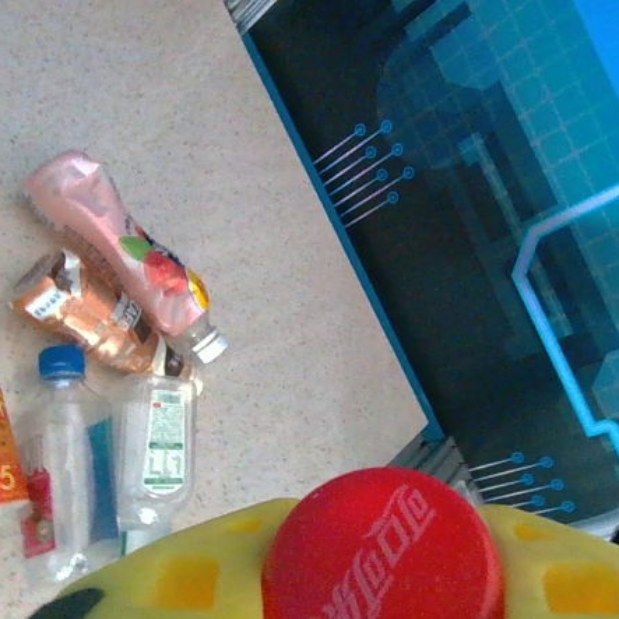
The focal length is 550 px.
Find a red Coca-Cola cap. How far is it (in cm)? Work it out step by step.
Position in the image: (383, 573)
Edge pixels: (264, 568), (500, 568)
Span in pixels = 500 - 264 = 236 px
Real span: about 3.1 cm
Depth = focal length * real span / span in pixels = 550 * 3.1 / 236 = 7.2 cm
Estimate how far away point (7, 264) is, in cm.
42.5
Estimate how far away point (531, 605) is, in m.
0.07
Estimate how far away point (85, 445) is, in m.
0.39
